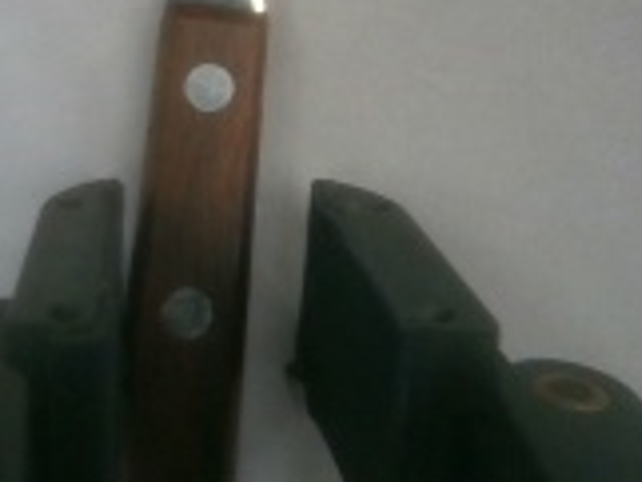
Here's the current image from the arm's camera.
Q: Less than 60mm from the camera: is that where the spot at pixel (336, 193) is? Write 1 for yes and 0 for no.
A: 0
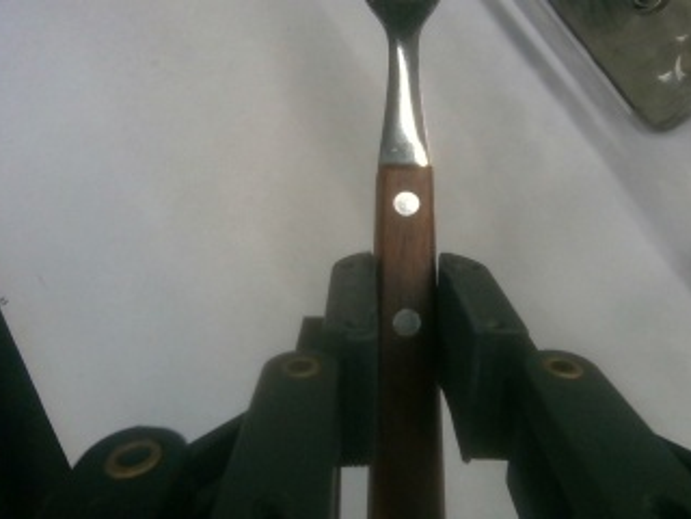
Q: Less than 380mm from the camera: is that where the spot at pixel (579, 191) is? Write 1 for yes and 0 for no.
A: 1
